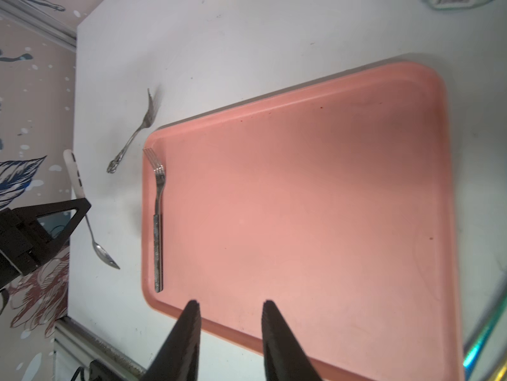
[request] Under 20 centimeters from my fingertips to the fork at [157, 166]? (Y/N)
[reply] N
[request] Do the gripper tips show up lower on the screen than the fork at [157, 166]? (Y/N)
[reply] Y
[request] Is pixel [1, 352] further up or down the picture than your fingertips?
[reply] down
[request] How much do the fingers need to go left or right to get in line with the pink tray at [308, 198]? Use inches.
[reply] 3 to the right
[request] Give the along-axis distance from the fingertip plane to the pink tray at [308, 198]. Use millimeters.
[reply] 139
